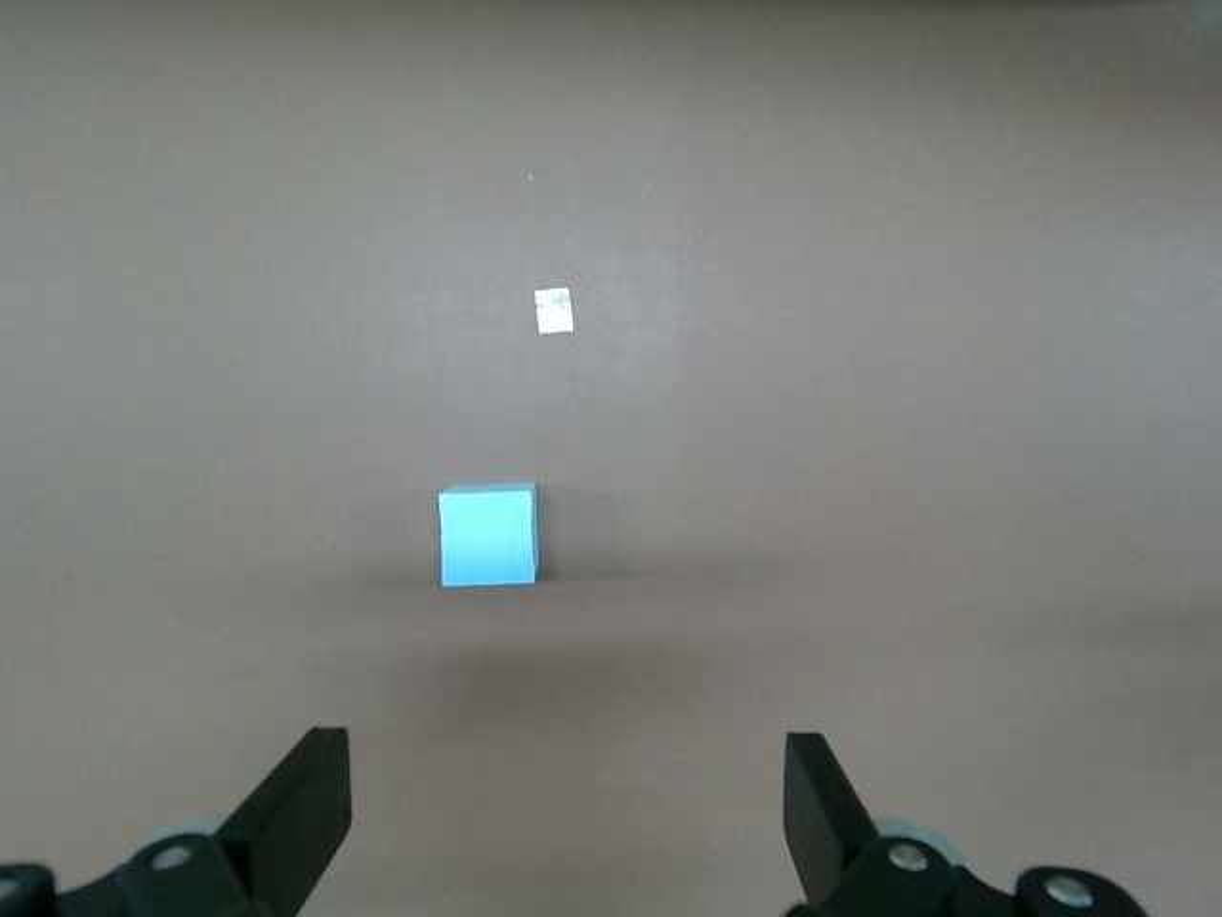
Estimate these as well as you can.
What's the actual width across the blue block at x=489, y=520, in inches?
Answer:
Somewhere near 2.4 in.
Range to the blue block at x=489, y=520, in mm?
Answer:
Estimated at 478 mm.
